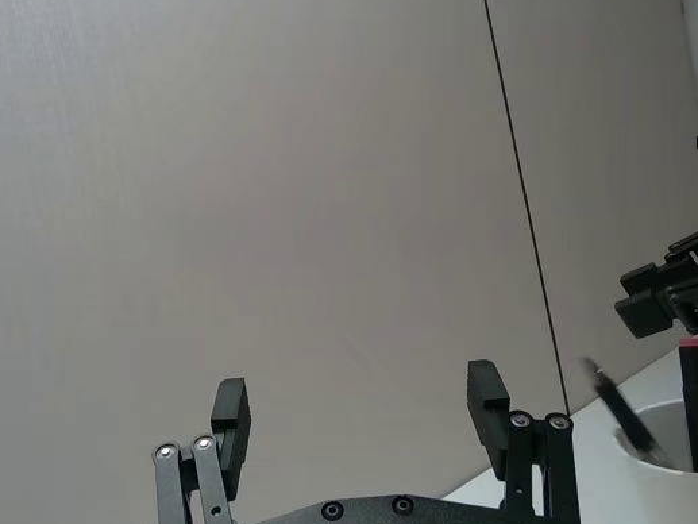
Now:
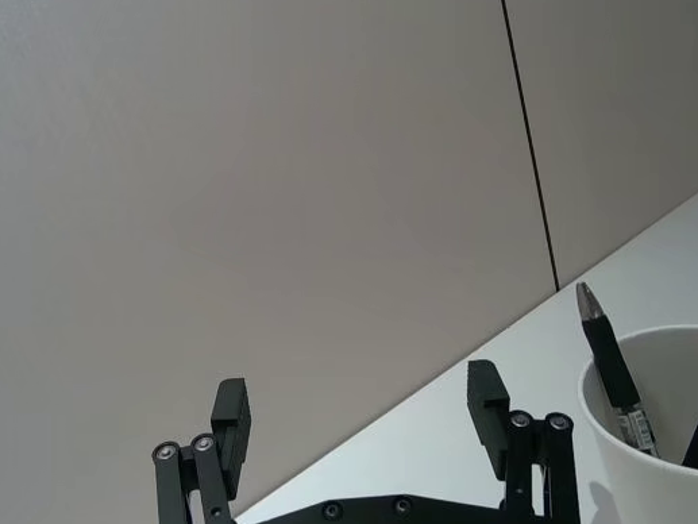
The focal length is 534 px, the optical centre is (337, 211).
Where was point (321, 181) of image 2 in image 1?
[378, 290]
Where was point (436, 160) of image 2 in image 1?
[467, 284]
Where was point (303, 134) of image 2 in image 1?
[368, 250]
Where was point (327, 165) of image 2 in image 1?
[384, 277]
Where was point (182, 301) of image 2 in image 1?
[263, 376]
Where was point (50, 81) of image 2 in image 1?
[200, 188]
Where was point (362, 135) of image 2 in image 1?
[411, 257]
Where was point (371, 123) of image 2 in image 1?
[419, 248]
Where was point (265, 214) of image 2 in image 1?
[334, 310]
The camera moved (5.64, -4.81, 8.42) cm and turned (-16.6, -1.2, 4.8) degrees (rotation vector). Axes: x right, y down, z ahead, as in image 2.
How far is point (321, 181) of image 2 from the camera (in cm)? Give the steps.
In image 1: (378, 290)
Lens distortion: small
With the camera's turn undone = (378, 290) rotated by (16.6, 1.2, -4.8) degrees = (389, 130)
Shift in x = 389 - 321 = 68 px
Pixels from centre = 389 - 337 = 52 px
Depth = (focal length · move right - pixels from centre · move ahead) / shift = (534 · 5.64 - 52 · 8.42) / 68 = (3011.76 - 437.84) / 68 = 2573.92 / 68 = 37.9 cm
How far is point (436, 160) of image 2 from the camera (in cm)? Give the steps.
In image 1: (467, 284)
Lens distortion: small
With the camera's turn undone = (467, 284) rotated by (16.6, 1.2, -4.8) degrees = (479, 117)
Shift in x = 479 - 436 = 43 px
Pixels from centre = 479 - 337 = 142 px
Depth = (focal length · move right - pixels from centre · move ahead) / shift = (534 · 5.64 - 142 · 8.42) / 43 = (3011.76 - 1195.64) / 43 = 1816.12 / 43 = 42.2 cm
